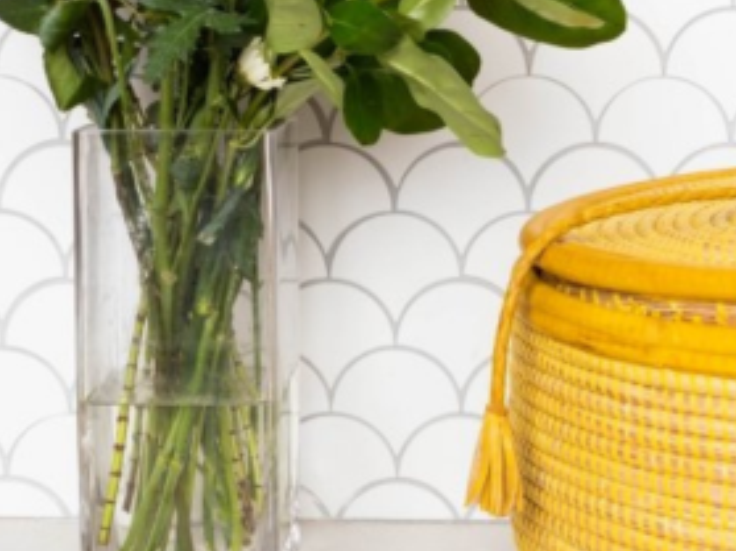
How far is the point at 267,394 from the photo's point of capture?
91cm

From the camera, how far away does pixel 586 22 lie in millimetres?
801

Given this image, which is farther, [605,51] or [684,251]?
[605,51]

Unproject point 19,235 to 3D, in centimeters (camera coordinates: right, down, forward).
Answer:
(-24, -3, 110)

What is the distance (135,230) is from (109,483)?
149 mm

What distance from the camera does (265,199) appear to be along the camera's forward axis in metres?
0.88

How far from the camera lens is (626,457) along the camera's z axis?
2.40 ft

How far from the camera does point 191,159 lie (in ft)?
2.83

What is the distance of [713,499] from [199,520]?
1.11ft

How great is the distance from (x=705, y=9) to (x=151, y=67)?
431mm

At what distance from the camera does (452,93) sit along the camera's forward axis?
2.53ft

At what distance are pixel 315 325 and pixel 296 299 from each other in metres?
0.14

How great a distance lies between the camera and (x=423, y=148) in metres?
1.07

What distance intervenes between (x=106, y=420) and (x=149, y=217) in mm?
124

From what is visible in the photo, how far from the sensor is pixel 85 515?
36.4 inches

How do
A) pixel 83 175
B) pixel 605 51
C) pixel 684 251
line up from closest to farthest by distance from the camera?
pixel 684 251 < pixel 83 175 < pixel 605 51

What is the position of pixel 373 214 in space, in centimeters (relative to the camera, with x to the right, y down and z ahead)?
(0, -4, 108)

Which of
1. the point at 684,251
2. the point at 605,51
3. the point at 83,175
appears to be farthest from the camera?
the point at 605,51

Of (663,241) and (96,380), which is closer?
(663,241)

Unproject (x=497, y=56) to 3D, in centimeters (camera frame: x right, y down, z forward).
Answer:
(9, -15, 105)

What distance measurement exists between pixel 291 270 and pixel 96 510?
18cm

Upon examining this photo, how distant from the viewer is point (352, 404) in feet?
3.61

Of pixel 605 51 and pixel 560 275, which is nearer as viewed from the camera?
pixel 560 275
